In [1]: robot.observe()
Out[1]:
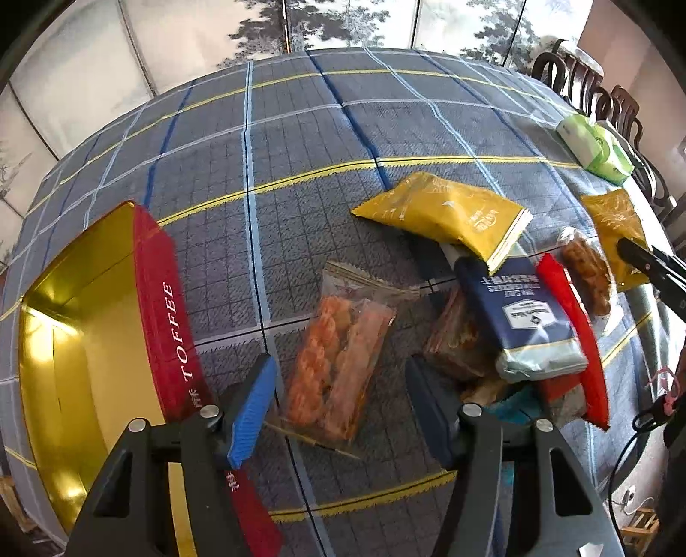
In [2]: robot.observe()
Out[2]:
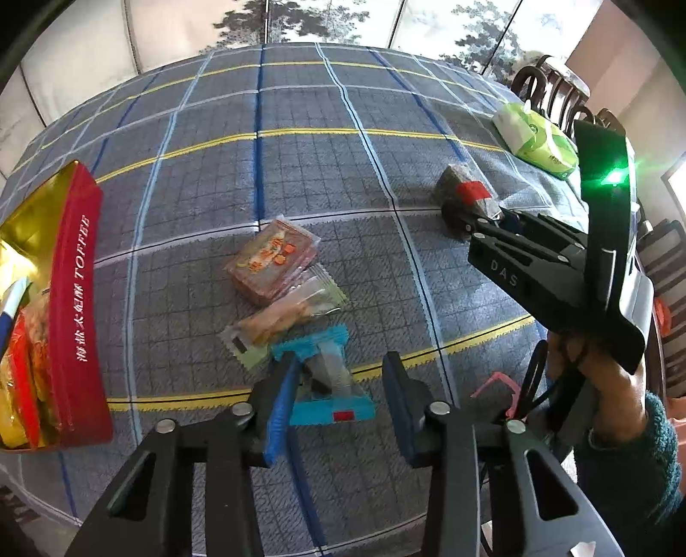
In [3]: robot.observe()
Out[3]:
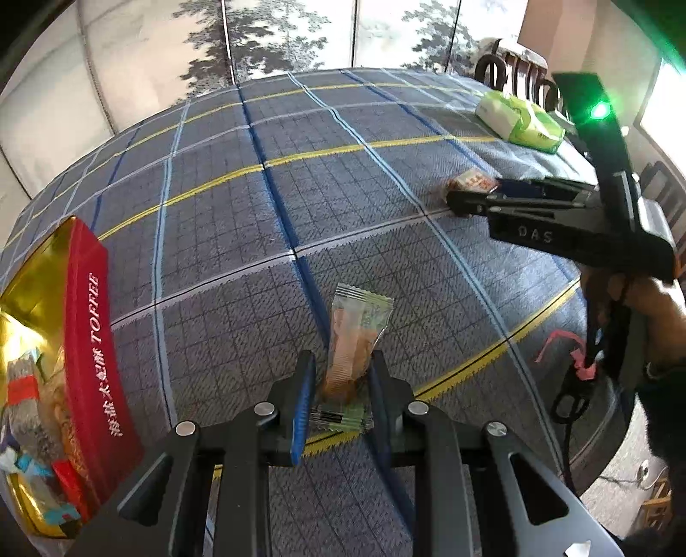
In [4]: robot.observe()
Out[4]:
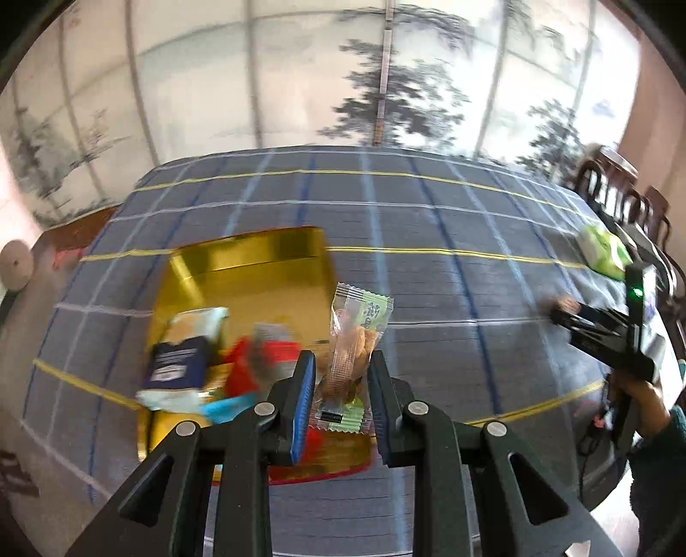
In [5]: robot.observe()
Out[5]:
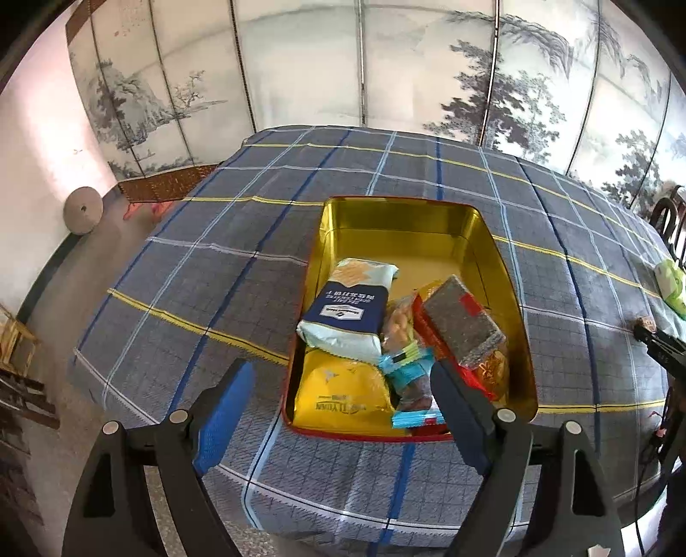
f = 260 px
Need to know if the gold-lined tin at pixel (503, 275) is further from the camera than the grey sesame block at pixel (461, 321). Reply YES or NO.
YES

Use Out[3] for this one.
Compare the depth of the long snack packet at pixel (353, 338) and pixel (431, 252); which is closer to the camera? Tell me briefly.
That would be the long snack packet at pixel (353, 338).

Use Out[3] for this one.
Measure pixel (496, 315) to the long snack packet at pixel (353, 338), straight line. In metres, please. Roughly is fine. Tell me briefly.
About 0.10 meters.

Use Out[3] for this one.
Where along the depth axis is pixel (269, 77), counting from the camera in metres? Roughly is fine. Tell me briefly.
Somewhere near 0.39 meters.

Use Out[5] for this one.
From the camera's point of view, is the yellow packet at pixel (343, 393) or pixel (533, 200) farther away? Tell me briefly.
Probably pixel (533, 200).

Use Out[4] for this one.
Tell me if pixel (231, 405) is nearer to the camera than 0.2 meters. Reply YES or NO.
YES

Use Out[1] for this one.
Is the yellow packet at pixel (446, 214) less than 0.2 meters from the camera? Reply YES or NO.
YES

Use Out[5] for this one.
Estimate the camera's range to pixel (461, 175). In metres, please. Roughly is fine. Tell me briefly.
About 0.40 meters from the camera.

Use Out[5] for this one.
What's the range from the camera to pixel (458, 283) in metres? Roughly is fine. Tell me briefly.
0.18 meters, roughly.

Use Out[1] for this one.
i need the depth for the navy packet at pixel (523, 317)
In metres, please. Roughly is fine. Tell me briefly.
Looks like 0.10 meters.

